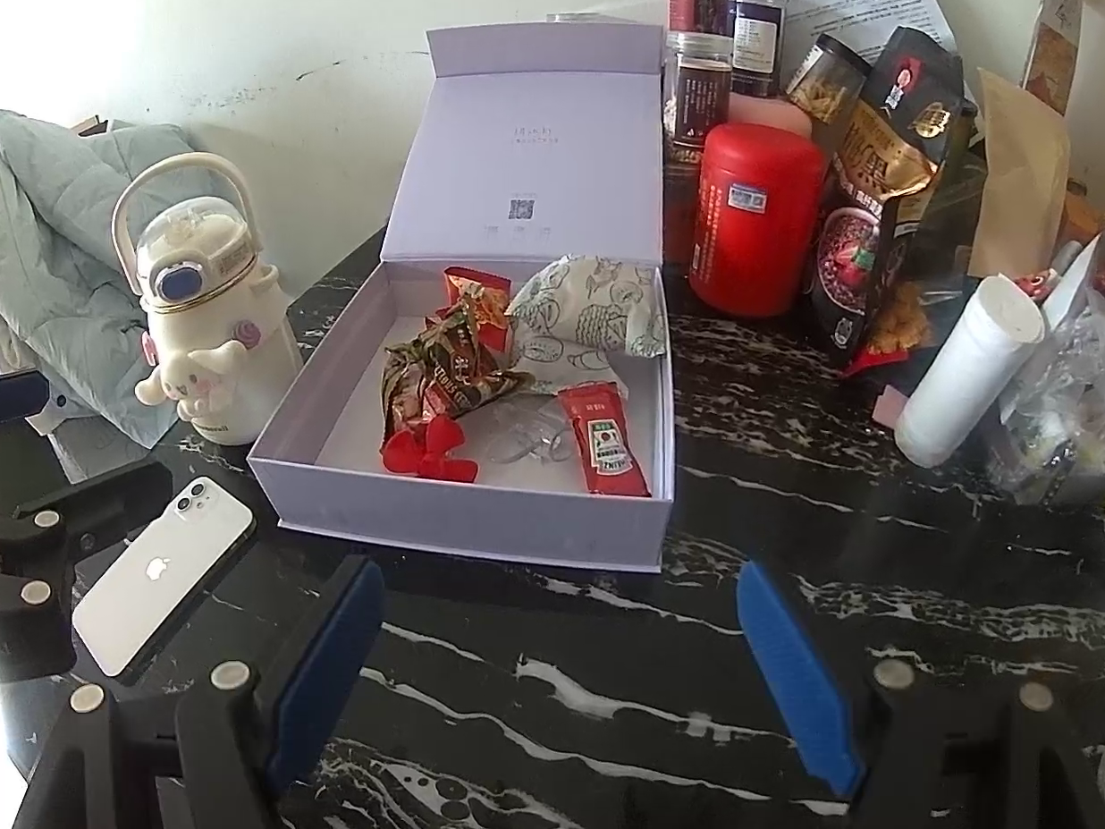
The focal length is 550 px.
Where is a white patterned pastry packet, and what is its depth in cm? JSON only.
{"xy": [602, 305], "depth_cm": 33.3}
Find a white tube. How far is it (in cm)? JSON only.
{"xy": [999, 329], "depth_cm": 23.2}
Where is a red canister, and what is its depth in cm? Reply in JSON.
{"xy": [761, 175], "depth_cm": 36.6}
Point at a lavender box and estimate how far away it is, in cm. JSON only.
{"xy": [532, 164], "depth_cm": 43.0}
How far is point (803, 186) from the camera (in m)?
0.368
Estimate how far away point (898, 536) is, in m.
0.288
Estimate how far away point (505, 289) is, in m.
0.415
